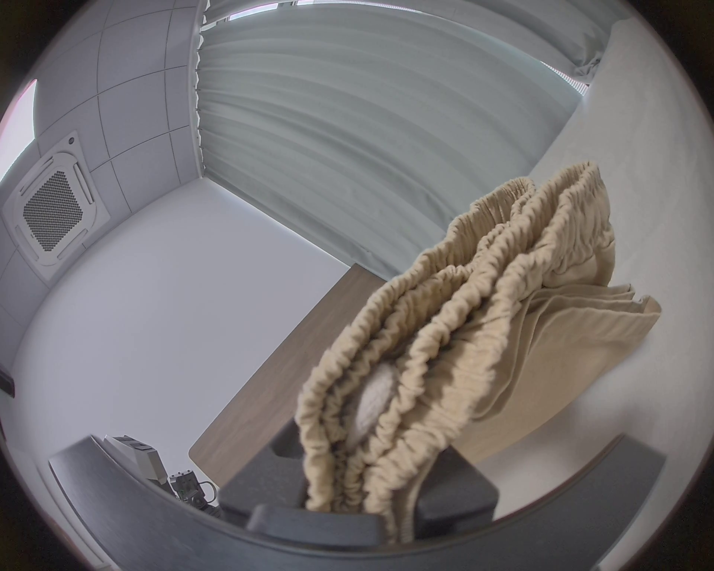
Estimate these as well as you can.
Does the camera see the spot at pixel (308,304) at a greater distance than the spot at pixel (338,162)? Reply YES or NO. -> YES
